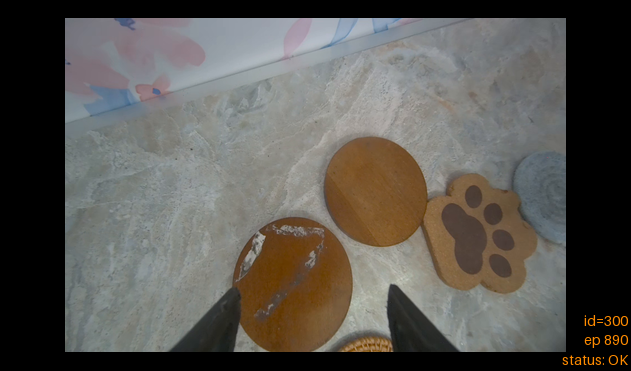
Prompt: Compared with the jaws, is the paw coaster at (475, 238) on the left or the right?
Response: right

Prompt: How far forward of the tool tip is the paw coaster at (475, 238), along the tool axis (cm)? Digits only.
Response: 9.2

